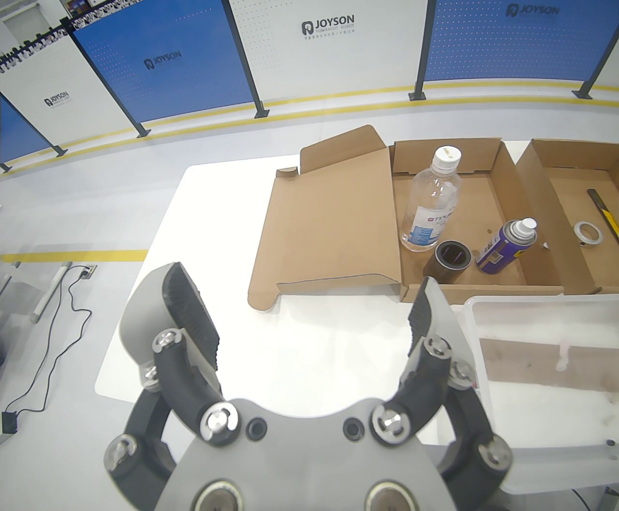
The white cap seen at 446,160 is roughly 3.0 cm across.
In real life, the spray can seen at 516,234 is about 11.0 cm long.
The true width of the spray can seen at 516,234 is 4.4 cm.
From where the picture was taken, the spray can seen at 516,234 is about 29.6 cm away.
